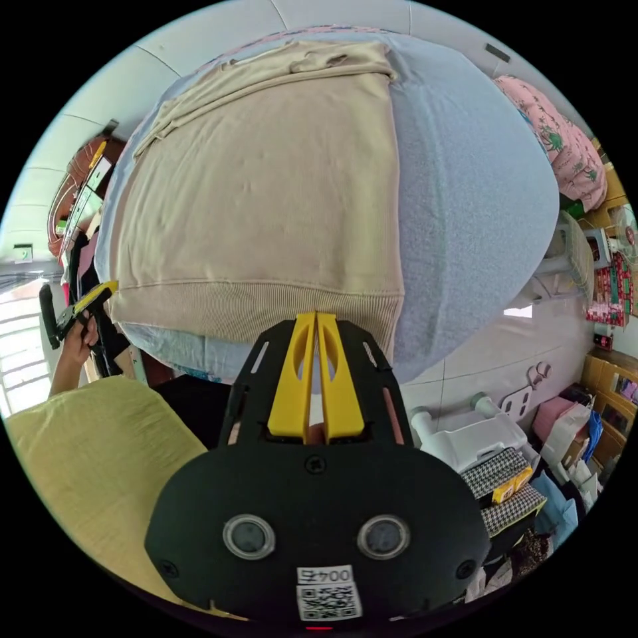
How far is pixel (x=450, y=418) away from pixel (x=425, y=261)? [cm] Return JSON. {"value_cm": 130.2}
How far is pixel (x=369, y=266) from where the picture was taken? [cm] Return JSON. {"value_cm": 14.2}
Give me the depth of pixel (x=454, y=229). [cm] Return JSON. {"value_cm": 13.8}
